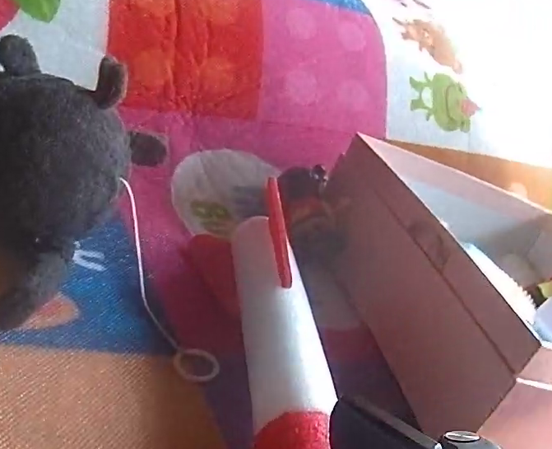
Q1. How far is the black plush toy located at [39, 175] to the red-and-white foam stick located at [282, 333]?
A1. 0.109 m

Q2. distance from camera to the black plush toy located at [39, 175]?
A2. 0.222 m

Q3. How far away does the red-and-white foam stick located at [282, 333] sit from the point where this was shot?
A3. 0.221 m

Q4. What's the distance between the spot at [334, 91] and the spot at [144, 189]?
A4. 0.154 m

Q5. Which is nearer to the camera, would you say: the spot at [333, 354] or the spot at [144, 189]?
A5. the spot at [333, 354]

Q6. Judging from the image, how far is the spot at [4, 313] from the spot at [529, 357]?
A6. 0.192 m

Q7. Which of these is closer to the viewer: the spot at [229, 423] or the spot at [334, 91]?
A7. the spot at [229, 423]

